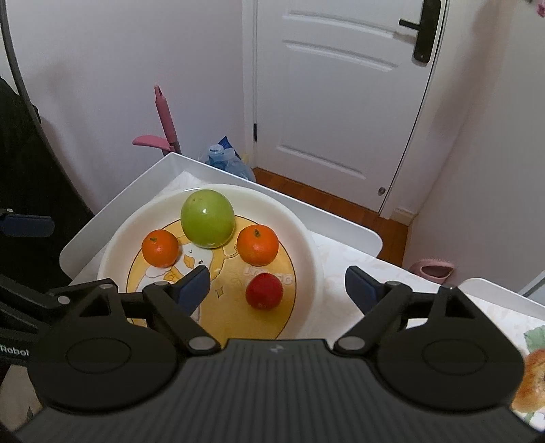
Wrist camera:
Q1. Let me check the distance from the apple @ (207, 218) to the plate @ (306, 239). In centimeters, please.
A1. About 9.0 centimeters.

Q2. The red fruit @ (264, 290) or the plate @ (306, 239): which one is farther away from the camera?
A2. The farther one is the plate.

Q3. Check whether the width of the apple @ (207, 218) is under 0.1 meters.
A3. yes

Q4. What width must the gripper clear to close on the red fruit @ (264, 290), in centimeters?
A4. About 3.0 centimeters, judging by the image.

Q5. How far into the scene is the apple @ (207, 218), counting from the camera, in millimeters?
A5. 219 millimeters, roughly.

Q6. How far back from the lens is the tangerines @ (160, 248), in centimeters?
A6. Roughly 21.3 centimeters from the viewpoint.

